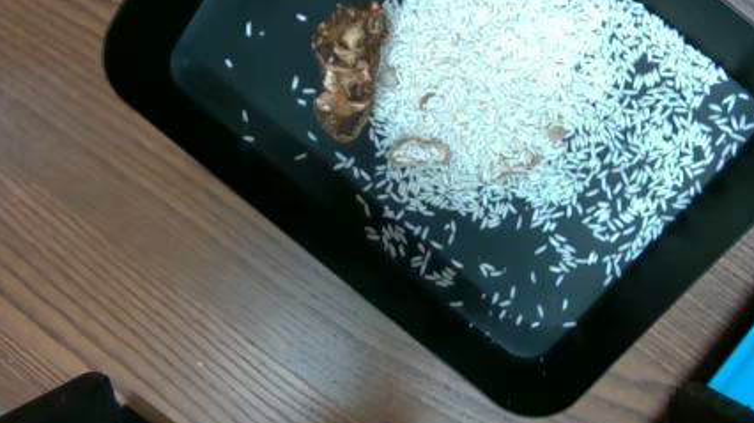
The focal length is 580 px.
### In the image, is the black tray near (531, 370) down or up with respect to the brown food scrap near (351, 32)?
down

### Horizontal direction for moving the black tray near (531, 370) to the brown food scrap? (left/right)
left

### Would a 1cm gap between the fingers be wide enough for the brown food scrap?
no

